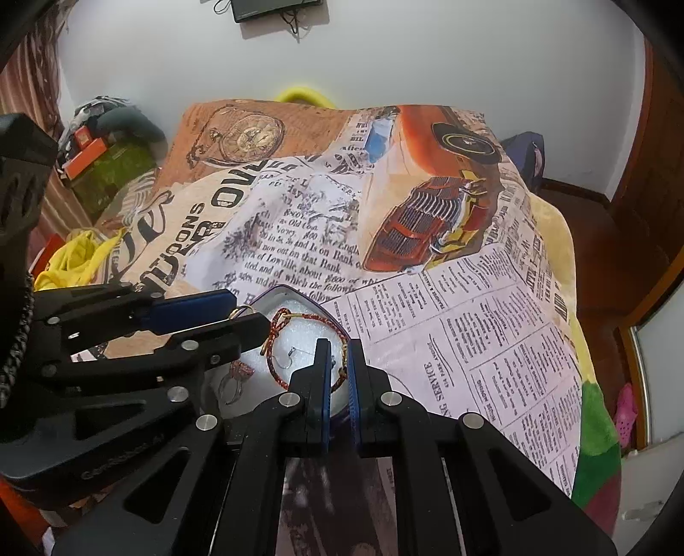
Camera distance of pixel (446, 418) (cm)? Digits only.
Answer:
7.1
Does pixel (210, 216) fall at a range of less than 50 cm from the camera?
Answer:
Yes
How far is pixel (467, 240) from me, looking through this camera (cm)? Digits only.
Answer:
23.2
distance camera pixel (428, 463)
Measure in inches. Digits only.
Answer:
2.0
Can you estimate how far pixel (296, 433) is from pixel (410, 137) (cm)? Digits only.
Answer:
53.1
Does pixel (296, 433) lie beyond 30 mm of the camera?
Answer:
Yes
